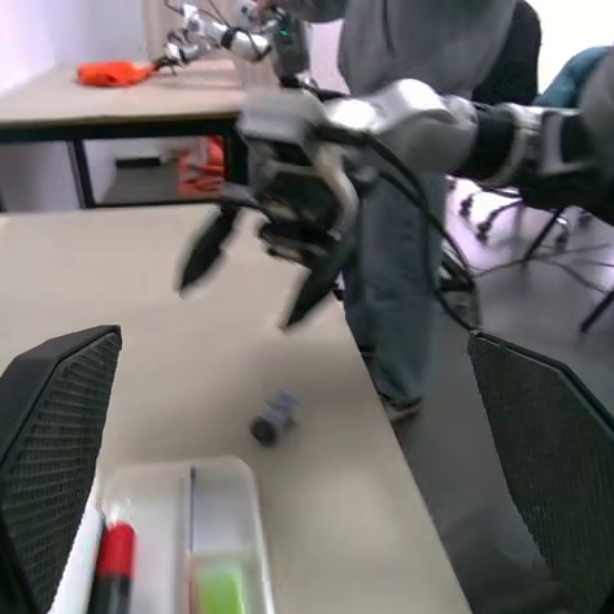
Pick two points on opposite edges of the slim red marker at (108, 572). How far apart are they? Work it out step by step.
Actual size ≈ 1.8 cm
Endpoints: (95, 571), (132, 576)
Apparent size = √((132 − 95)² + (576 − 571)²) = 37 px
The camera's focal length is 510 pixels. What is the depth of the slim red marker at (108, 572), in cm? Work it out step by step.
Depth = focal length × actual size ÷ apparent size = 510 × 1.8 ÷ 37 = 24.8 cm
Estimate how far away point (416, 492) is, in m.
0.313
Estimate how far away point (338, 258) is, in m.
0.333
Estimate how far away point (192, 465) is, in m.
0.328
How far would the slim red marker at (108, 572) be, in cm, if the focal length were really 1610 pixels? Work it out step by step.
Depth = focal length × actual size ÷ apparent size = 1610 × 1.8 ÷ 37 = 78.3 cm
